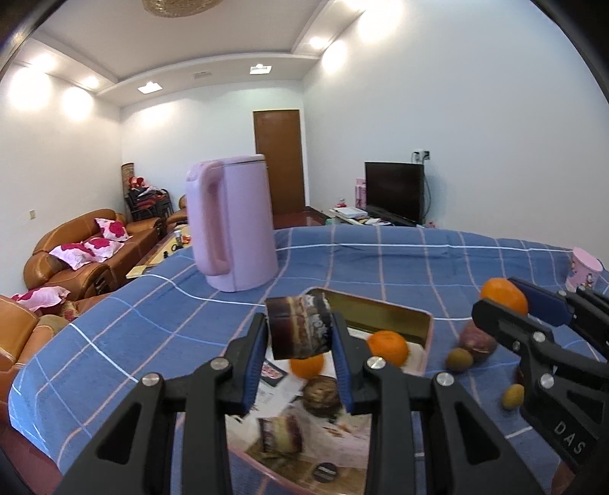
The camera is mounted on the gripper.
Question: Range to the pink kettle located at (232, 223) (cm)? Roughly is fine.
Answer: 33 centimetres.

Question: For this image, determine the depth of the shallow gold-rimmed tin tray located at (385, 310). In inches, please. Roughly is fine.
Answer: 9 inches.

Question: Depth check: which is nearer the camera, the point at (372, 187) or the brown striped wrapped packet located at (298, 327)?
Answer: The brown striped wrapped packet located at (298, 327).

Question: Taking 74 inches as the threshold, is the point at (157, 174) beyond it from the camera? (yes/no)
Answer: Yes.

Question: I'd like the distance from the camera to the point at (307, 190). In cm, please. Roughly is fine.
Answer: 434 centimetres.

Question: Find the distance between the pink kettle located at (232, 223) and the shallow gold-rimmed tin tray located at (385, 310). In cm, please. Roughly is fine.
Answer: 24 centimetres.

